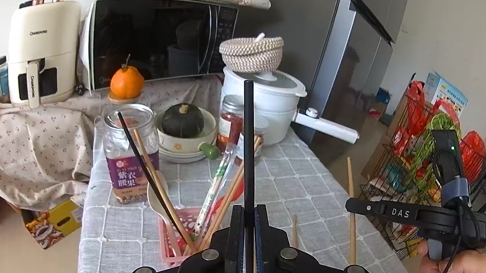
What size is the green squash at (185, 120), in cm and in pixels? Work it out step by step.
True span ≈ 9.9 cm
Edges: (161, 119), (204, 121)
Span in pixels = √((204 - 161)² + (121 - 119)²) = 43 px
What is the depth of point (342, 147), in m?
1.273
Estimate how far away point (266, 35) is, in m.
0.761
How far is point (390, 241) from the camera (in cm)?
55.8
